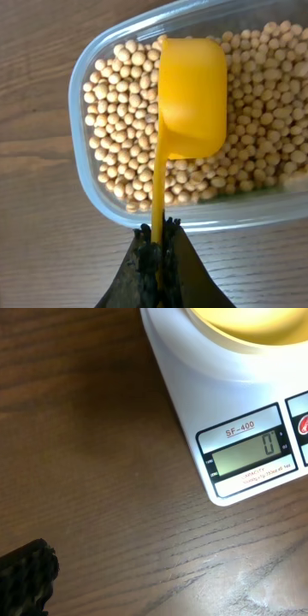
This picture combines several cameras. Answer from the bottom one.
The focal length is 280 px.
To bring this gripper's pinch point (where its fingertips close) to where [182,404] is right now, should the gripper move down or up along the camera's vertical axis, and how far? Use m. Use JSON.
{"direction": "up", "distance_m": 0.075}

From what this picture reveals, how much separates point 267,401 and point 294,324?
0.176ft

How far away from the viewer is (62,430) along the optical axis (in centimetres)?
23.3

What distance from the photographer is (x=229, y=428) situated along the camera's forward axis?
0.664 ft

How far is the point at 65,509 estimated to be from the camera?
235 millimetres

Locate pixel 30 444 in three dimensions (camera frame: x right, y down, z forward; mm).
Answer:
(-98, -14, 235)

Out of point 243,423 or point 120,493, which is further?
point 120,493

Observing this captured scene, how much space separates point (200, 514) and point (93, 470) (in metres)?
0.09

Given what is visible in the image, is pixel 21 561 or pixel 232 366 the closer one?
pixel 21 561

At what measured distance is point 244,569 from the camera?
0.23 metres

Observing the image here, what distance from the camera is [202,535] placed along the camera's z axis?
0.23 metres

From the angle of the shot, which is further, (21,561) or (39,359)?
(39,359)

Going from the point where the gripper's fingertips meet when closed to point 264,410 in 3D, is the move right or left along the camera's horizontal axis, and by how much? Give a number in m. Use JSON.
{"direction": "right", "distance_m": 0.072}

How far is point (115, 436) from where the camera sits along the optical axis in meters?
0.23

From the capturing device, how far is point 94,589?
9.24 inches

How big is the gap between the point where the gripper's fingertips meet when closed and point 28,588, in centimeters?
4.9

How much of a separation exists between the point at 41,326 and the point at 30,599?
0.21 metres

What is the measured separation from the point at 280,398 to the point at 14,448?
0.21 meters

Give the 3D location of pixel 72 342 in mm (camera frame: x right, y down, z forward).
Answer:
(-65, -96, 231)

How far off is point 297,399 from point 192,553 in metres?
0.15

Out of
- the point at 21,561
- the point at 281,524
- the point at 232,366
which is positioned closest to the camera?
the point at 21,561

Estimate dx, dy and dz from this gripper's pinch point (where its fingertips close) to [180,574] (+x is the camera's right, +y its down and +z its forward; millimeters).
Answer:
(12, 60, 135)

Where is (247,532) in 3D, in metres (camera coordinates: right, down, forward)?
(0.078, 0.059, 0.224)

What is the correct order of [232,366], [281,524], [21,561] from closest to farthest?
[21,561] → [232,366] → [281,524]

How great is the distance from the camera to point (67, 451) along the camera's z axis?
0.765 ft

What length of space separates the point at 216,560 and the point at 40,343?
0.23 meters

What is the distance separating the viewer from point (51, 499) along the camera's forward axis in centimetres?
23.5
